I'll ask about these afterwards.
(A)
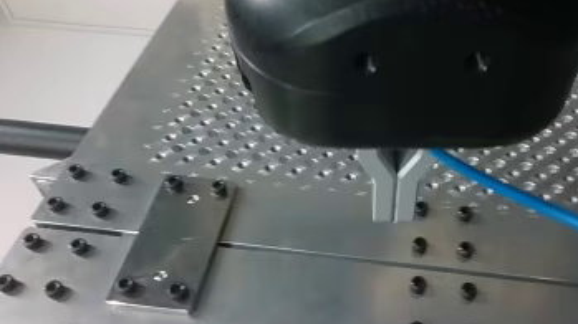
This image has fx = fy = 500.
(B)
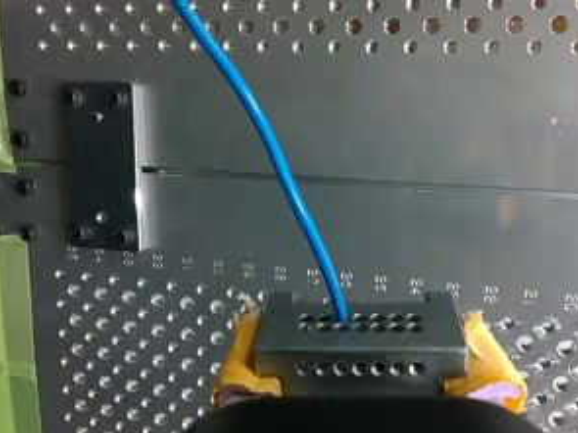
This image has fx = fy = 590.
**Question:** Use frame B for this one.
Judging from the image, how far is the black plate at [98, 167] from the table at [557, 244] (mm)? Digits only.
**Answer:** 266

